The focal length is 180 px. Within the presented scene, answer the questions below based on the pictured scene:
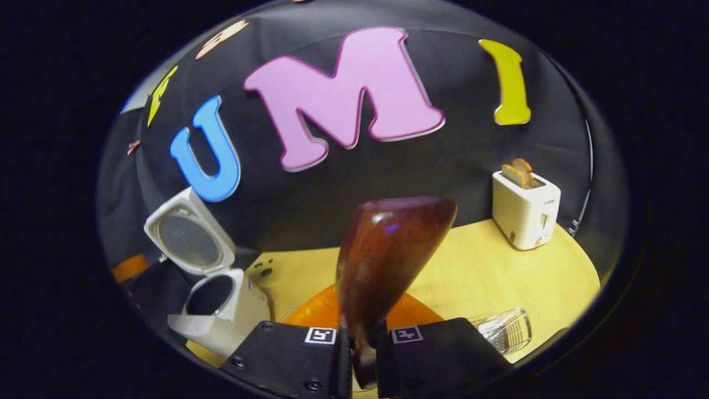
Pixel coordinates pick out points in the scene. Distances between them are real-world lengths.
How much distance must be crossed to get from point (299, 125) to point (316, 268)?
0.444 meters

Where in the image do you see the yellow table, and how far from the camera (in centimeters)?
(477,272), 28.9 centimeters

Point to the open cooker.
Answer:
[221, 302]

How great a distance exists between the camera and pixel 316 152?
346 mm

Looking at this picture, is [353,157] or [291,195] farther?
[291,195]

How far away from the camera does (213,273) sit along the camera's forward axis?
323 mm

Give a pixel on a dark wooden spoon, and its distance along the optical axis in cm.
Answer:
(388, 261), 4.9 cm

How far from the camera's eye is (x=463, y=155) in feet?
1.111

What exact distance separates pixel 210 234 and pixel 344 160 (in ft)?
1.146

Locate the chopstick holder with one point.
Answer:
[505, 330]

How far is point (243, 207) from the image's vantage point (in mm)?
450

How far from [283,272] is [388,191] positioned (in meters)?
0.453

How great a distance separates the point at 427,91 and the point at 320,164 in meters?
0.278

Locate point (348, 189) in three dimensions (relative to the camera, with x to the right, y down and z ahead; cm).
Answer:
(-1.5, -2.7, 40.5)

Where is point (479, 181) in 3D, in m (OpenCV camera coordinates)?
(0.318, -0.055, 0.372)

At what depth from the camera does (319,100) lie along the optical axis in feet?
0.917

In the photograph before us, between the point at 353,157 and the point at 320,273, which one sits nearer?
the point at 353,157

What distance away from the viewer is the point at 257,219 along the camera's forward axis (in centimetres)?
48.2

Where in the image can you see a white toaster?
[523, 207]

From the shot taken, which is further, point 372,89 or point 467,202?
point 467,202

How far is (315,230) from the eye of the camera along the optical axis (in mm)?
504

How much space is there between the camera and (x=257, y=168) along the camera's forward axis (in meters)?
0.373
